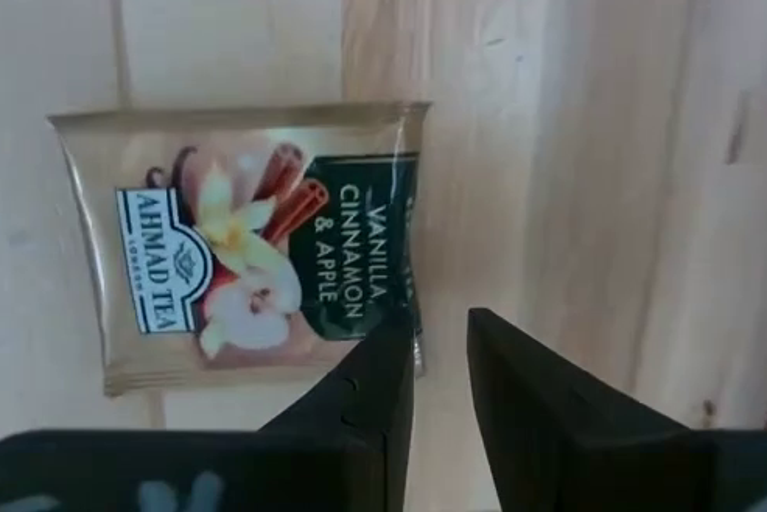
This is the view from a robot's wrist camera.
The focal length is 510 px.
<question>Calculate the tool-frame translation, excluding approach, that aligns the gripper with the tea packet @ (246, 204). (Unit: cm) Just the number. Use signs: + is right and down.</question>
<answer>(-4, -2)</answer>
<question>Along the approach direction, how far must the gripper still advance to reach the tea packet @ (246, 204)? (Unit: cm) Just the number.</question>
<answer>1</answer>
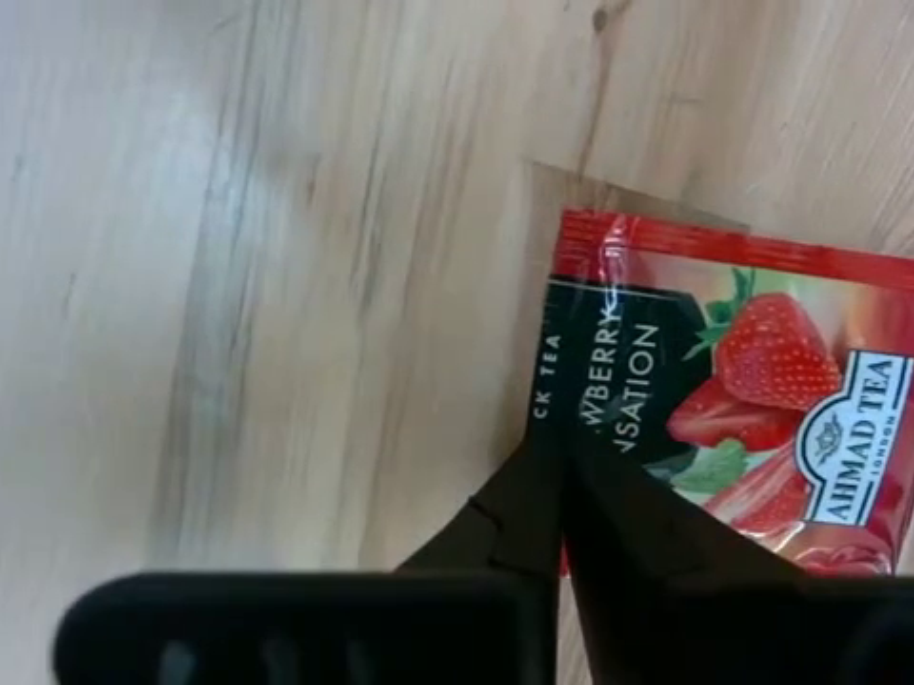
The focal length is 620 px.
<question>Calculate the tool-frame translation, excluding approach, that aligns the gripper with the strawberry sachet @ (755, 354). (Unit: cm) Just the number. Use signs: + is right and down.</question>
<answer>(+3, -2)</answer>
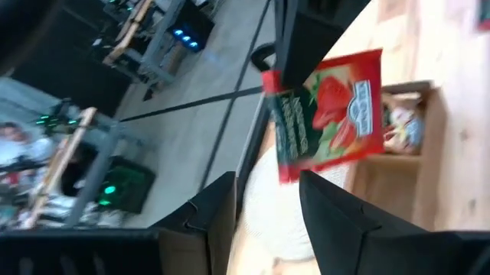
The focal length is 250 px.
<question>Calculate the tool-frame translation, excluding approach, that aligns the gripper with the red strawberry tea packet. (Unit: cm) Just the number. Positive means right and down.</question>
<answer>(+3, -2)</answer>
